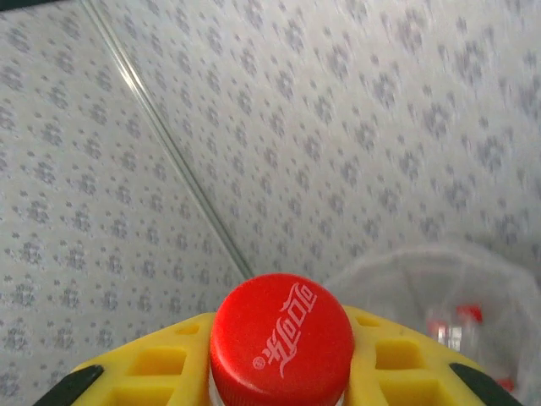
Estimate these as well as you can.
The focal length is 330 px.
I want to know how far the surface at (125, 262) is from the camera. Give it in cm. 81.9 cm
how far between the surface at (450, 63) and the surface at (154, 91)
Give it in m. 0.693 m
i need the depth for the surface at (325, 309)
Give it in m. 0.071 m
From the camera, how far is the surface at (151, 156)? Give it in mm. 883 mm
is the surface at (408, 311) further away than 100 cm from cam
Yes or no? no
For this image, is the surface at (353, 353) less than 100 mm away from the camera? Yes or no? yes
